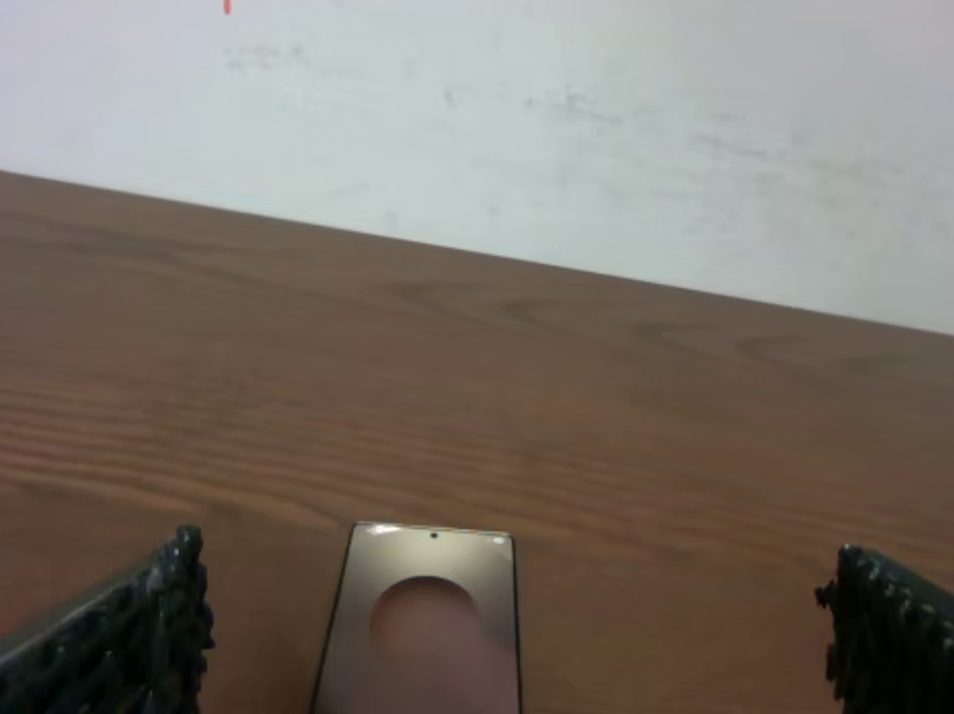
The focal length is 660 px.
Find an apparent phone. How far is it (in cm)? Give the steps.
Pixel: (421, 641)
Opposite edges: (331, 617), (516, 617)
Apparent span = 516 - 331 = 185 px
True span: about 7.7 cm
Distance from the camera = focal length * true span / apparent span = 660 * 7.7 / 185 = 27.5 cm
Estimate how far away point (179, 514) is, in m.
0.30
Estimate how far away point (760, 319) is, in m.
0.63
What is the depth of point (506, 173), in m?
0.58
